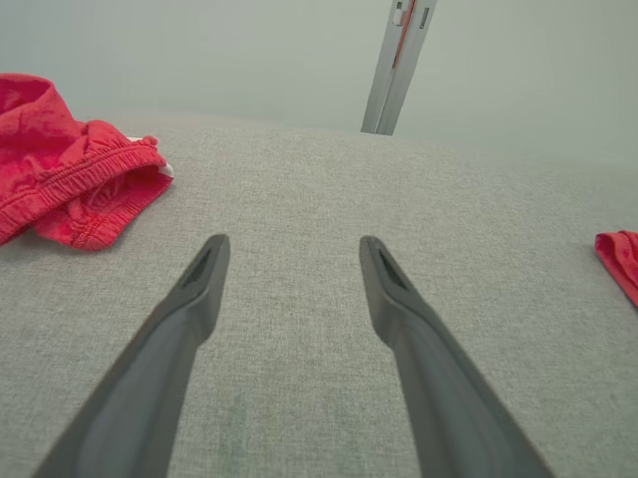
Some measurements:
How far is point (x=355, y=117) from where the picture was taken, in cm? Somewhere near 71.7 cm.
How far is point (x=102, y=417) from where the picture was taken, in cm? Somewhere near 5.3 cm.
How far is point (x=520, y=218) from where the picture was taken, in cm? Somewhere near 30.6 cm.
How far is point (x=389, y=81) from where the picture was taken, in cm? Somewhere near 67.2 cm.
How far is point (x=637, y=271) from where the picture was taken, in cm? Somewhere near 25.3 cm.
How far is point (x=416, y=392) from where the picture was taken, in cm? Somewhere near 6.9 cm.
